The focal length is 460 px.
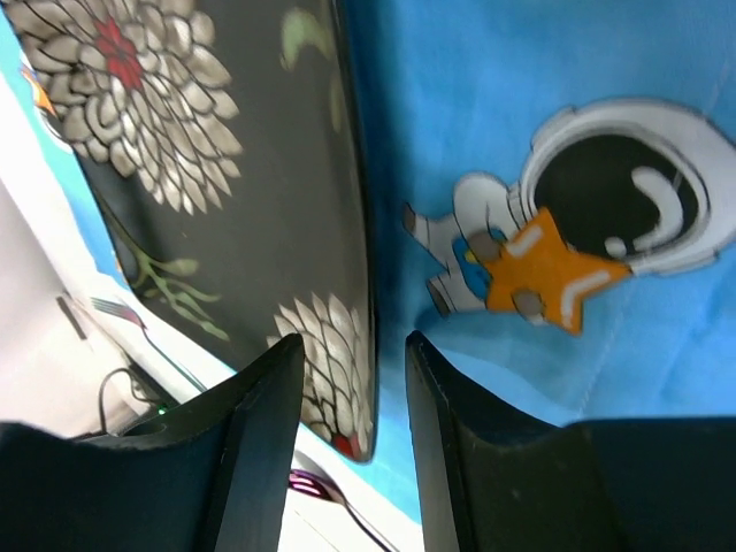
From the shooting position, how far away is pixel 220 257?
216mm

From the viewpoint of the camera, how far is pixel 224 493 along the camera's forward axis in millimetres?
67

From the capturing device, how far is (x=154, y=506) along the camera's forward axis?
0.172 feet

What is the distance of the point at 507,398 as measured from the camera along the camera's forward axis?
145mm

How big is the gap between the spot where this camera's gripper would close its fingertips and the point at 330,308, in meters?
0.028

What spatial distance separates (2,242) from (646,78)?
75.8 cm

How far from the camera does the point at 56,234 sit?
491mm

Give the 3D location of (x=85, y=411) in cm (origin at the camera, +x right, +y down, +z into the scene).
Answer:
(-51.7, 23.9, 81.7)

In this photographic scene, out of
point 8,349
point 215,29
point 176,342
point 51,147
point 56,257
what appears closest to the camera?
point 215,29

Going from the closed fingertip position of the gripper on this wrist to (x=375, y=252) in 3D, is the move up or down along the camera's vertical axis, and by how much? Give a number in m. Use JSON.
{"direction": "up", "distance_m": 0.028}

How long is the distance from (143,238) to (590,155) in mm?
234

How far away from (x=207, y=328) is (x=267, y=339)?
0.164 feet

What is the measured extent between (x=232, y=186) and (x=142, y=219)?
95 mm

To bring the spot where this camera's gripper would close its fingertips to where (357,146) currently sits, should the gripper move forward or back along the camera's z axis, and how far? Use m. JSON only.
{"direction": "back", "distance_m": 0.028}

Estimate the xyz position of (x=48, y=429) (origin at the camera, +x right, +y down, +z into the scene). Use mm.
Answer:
(-553, 259, 773)

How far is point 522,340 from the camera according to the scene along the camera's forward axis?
127 millimetres

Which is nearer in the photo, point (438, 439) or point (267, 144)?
point (438, 439)

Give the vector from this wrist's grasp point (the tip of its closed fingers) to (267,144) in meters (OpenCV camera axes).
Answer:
(-0.029, -0.064, 0.000)

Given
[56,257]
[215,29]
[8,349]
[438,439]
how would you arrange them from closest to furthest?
[438,439] < [215,29] < [56,257] < [8,349]

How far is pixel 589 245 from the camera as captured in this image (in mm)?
98

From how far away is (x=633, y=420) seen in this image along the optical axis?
0.034 metres

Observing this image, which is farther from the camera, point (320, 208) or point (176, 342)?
point (176, 342)

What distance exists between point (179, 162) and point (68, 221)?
30.5 centimetres

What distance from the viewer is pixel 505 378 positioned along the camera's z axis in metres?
0.141

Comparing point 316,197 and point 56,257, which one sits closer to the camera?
point 316,197

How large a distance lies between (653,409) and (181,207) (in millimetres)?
205

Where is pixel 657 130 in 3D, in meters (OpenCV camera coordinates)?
(0.051, -0.026, 0.079)
